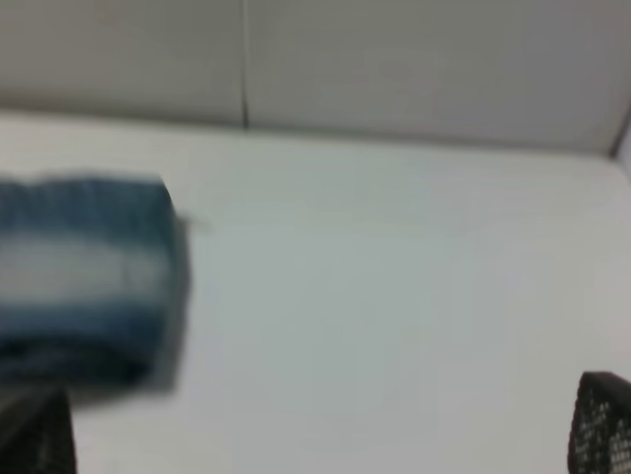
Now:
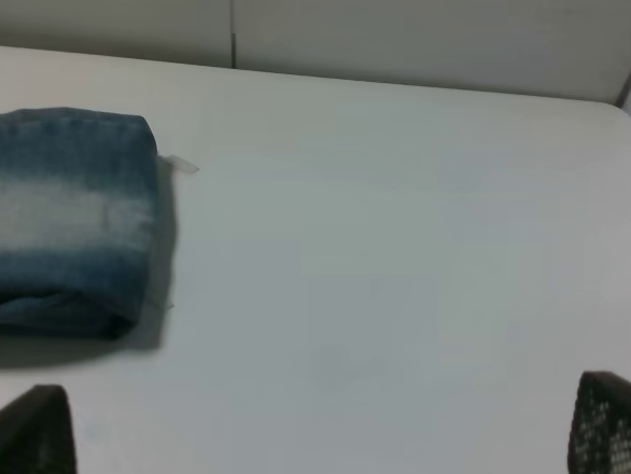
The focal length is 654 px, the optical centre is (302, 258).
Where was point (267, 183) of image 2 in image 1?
[276, 237]
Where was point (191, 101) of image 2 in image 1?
[205, 163]
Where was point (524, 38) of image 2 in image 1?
[518, 97]
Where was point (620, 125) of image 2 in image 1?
[615, 176]
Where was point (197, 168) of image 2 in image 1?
[210, 224]
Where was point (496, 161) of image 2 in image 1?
[495, 212]
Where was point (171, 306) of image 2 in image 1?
[186, 352]
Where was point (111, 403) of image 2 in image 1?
[127, 446]
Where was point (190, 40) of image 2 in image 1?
[204, 107]
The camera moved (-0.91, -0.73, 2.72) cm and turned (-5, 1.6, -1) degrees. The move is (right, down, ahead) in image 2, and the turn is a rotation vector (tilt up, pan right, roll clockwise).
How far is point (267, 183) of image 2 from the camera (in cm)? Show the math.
Same point in image 1: (276, 237)
Lens distortion: small
With the camera's turn undone = (276, 237) rotated by (5, -1.6, 1) degrees = (258, 179)
Parallax in x = 258 − 267 = -9 px, too small to triangulate
Depth ≈ 56.1 cm
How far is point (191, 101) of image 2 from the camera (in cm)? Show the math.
Same point in image 1: (205, 163)
Lens distortion: small
With the camera's turn undone = (205, 163) rotated by (5, -1.6, 1) degrees = (187, 101)
Parallax in x = 187 − 191 = -4 px, too small to triangulate
Depth ≈ 63.2 cm
